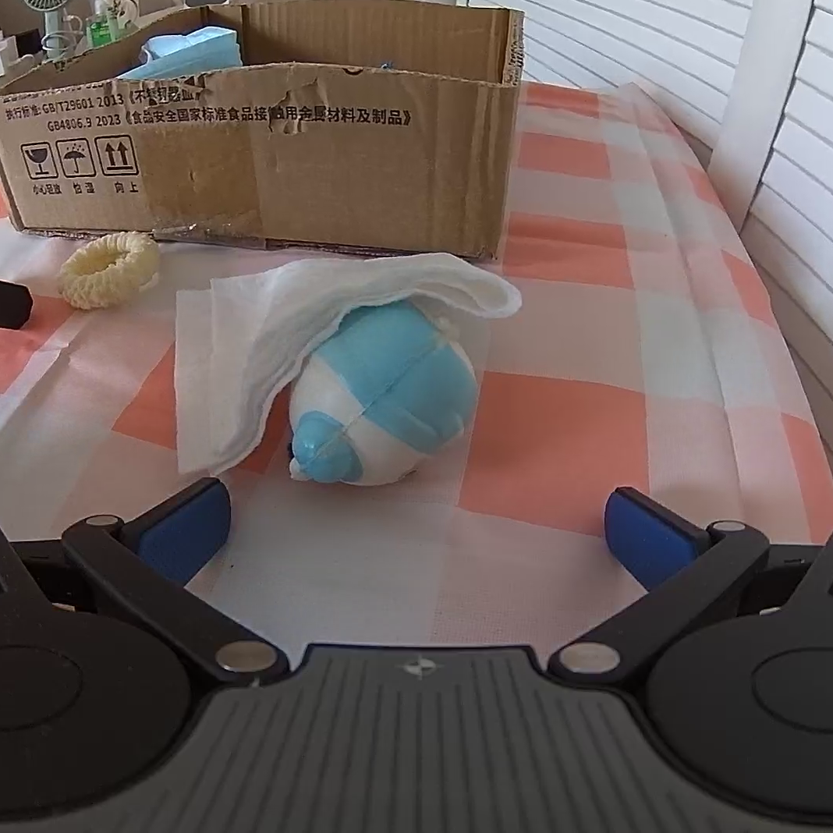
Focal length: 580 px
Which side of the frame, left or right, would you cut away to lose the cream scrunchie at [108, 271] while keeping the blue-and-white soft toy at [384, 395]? left
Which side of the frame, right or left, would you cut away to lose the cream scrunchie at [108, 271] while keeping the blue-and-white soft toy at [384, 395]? left
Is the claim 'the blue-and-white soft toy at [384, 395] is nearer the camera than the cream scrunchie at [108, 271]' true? yes
